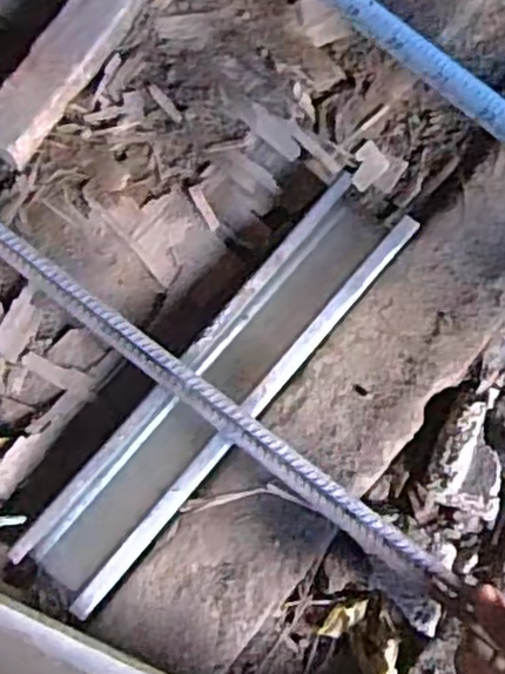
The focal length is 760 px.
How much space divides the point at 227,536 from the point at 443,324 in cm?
24.4

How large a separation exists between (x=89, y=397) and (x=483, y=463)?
1.048ft

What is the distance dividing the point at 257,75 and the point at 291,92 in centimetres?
3.3

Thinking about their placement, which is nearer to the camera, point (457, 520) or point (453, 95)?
point (453, 95)

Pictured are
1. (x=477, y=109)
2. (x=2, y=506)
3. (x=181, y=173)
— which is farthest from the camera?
(x=181, y=173)

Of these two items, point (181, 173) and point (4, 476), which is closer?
point (4, 476)

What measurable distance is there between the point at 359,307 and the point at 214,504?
19.6 centimetres

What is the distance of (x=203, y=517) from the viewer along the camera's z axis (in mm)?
578

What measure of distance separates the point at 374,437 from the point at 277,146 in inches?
9.88

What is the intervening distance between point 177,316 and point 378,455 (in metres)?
0.20

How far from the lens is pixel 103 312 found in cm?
58.4

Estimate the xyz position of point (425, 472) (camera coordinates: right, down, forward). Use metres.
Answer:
(0.142, 0.112, 0.631)

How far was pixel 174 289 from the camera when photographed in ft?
2.04

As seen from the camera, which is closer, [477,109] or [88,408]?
[477,109]

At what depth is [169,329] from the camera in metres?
0.61

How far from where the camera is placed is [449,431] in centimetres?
61.2

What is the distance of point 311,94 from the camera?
2.145 feet

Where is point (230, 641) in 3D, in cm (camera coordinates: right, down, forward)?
(-1.7, 23.0, 57.2)

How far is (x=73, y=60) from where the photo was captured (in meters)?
0.62

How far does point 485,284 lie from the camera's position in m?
0.64

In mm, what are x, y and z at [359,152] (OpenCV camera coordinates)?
(92, -159, 660)

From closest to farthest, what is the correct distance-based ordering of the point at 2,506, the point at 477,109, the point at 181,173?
the point at 477,109 → the point at 2,506 → the point at 181,173

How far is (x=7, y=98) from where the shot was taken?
0.60m
